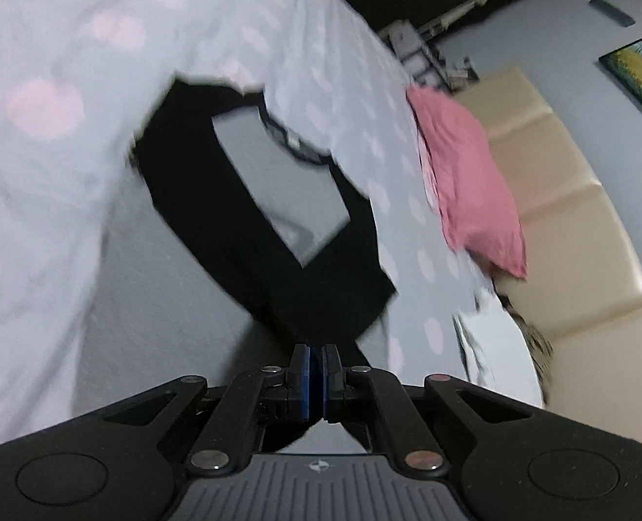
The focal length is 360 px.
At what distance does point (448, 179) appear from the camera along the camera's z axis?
0.968 m

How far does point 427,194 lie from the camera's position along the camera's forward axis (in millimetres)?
904

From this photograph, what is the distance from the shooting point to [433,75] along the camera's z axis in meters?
1.696

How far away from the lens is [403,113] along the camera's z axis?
1.085 m

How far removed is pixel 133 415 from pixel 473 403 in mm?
86

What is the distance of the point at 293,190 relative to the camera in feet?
1.394

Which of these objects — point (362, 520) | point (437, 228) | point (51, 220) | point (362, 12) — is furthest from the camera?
point (362, 12)

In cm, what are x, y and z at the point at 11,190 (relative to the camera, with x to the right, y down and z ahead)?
(-20.4, -4.7, 17.3)

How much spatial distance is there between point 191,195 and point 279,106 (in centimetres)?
26.3

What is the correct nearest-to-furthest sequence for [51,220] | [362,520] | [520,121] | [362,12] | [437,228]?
1. [362,520]
2. [51,220]
3. [437,228]
4. [520,121]
5. [362,12]

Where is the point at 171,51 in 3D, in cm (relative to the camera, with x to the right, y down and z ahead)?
(-16.9, -23.9, 34.0)

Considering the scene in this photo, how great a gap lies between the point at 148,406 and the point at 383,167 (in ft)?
2.316

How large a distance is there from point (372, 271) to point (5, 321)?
42.3 centimetres

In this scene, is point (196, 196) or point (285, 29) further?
point (285, 29)

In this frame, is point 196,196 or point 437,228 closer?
point 196,196

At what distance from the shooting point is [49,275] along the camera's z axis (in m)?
0.183

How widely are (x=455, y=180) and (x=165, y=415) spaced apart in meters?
1.012

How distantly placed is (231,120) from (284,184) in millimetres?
97

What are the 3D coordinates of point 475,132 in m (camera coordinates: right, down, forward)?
(0.532, -0.441, 1.125)

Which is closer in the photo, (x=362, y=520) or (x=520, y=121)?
(x=362, y=520)

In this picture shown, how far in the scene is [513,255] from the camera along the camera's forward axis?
41.13 inches

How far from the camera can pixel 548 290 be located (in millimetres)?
1001

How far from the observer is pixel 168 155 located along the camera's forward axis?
0.281 meters
